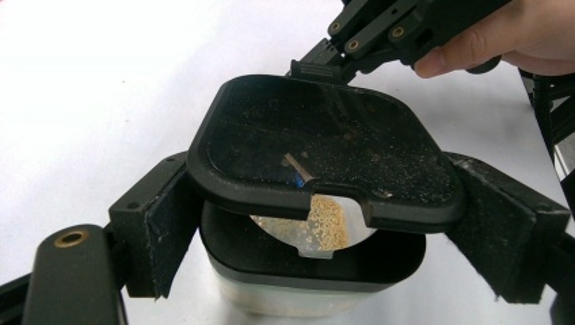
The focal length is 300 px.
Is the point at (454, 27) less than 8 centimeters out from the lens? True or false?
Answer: False
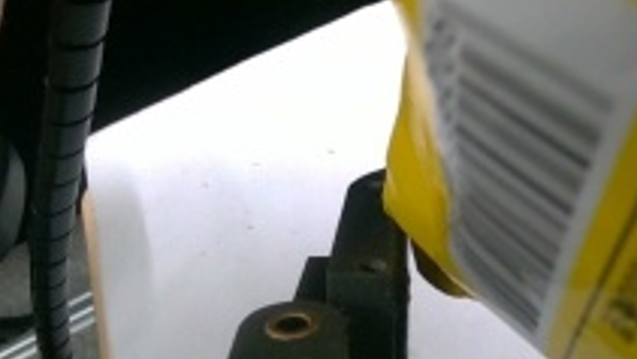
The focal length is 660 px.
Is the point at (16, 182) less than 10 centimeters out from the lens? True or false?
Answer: False
